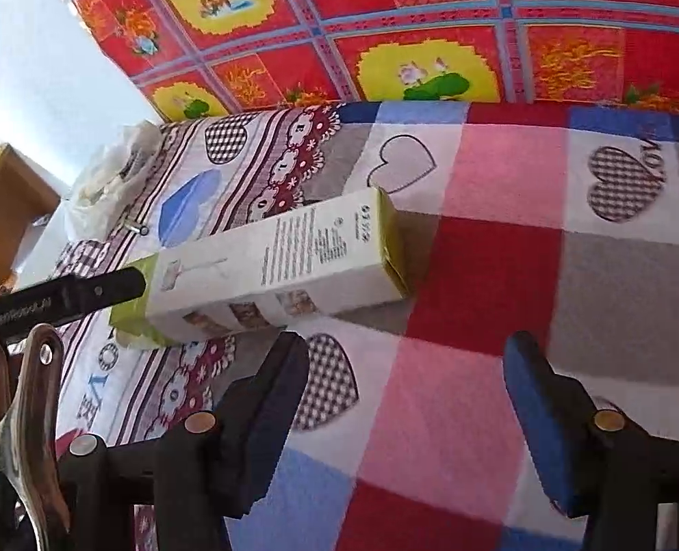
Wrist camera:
How far from the camera would you say the checked blanket at column 647, row 292 is in metres? No need to be exact. Leave out the unit.
0.17
I'd like the distance from the camera to the spot at column 268, row 541. Answer in metres. No need to be exact. Leave out the unit.
0.20
How far away does the spot at column 548, row 258 sit from the point where this was shot in metres? No need to be exact. Leave out the unit.
0.21
How do the spot at column 548, row 525 and the spot at column 243, row 329 compare, which is closer to the camera?
spot at column 548, row 525
Quick sanity check: the spot at column 629, row 72 more than 0.1 meters out from the camera?
yes
Checking: how far is the spot at column 200, row 329 from my camera right now in metres? No need to be exact. Leave out the unit.
0.27
Estimate how far from the lens the spot at column 260, row 310 is. Answer in metres. No need to be exact. Leave out the unit.
0.24
What is the distance between the checked blanket at column 647, row 292 and the spot at column 268, row 541, measured point to point in metres? No need to be exact. Leave out the unit.
0.24
